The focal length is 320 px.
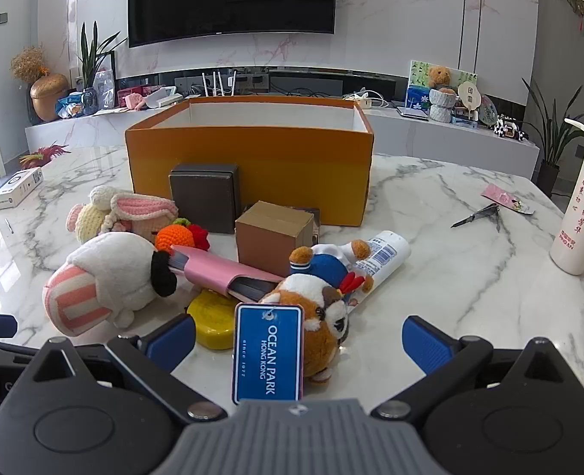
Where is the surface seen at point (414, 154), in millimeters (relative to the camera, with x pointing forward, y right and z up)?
(1482, 605, 414)

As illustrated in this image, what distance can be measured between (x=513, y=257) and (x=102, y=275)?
1.424ft

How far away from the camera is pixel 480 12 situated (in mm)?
1185

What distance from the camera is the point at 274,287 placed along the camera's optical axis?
22.0cm

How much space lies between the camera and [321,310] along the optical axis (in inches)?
7.33

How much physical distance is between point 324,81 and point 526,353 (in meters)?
1.802

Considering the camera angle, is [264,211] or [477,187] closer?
[264,211]

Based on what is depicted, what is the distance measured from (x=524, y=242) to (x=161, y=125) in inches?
21.37

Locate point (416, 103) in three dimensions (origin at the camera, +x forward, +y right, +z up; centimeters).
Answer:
(153.6, 66.8, 72.7)

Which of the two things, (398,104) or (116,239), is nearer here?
(116,239)

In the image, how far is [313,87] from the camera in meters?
1.657

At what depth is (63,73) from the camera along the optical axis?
1685 mm

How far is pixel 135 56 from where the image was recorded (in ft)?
5.268

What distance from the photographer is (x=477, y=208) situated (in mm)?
435

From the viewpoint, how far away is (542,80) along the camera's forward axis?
1293mm

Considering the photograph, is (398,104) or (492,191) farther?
(398,104)

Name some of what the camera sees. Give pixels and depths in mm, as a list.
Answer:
- pink case [220, 272]: 224 mm
- open orange box [250, 154]: 338 mm
- brown plush keychain [318, 317]: 183 mm
- marble desk [448, 266]: 317 mm

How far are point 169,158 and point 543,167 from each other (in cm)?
189.1
